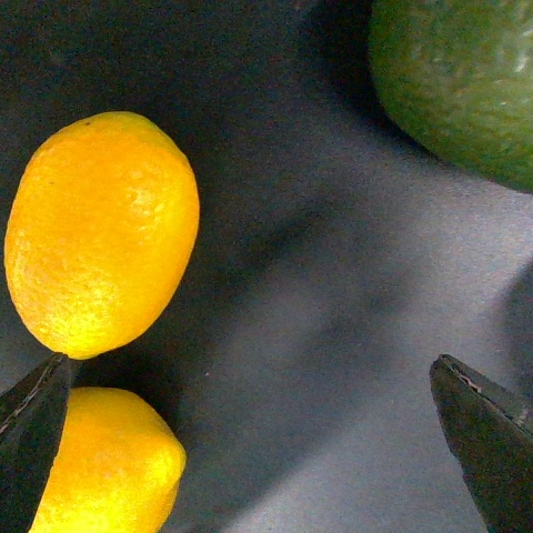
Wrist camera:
If a robot mixed up left and right and fetched what it thought was the left one of the rounder yellow fruit seen at (101, 232) and the green fruit seen at (469, 72) in this image, which would it bring, the green fruit seen at (469, 72) or the rounder yellow fruit seen at (101, 232)?
1. the green fruit
2. the rounder yellow fruit
Answer: 1.
If a level laser beam moves downward across the image from its top, which of the green fruit seen at (469, 72) or the rounder yellow fruit seen at (101, 232) does it cross first?
1. the green fruit
2. the rounder yellow fruit
Answer: 1.
